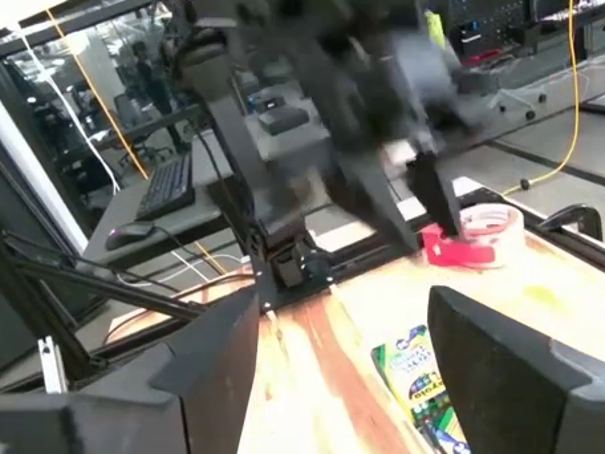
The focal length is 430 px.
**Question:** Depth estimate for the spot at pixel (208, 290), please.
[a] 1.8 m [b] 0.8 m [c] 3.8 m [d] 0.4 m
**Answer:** [b]

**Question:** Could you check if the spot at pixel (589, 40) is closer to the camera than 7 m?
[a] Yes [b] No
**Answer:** [a]

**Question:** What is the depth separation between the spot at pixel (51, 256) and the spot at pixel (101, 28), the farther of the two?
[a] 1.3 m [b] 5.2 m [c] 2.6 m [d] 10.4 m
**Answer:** [c]

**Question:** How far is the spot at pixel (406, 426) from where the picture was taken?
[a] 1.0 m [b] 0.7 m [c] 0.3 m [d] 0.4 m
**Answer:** [d]

